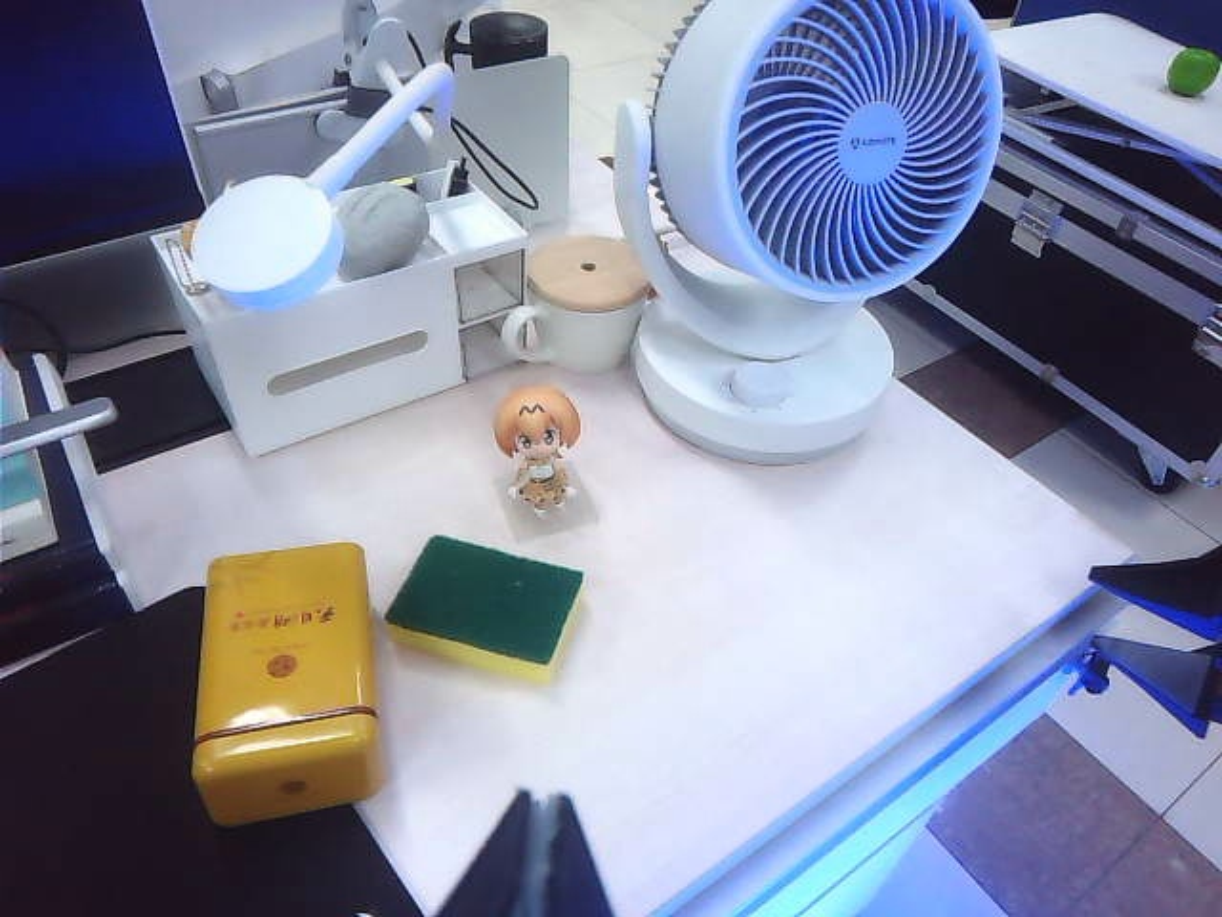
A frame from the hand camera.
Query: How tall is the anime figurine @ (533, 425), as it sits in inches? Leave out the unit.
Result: 3.8
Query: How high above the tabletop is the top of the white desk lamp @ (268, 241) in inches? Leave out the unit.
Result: 11.1
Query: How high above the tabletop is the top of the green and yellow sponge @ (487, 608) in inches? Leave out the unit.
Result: 1.2
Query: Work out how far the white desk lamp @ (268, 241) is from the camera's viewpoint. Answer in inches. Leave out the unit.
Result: 15.1
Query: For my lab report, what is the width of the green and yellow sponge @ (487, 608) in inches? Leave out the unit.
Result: 2.8
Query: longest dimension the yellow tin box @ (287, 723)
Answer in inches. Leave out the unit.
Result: 5.5
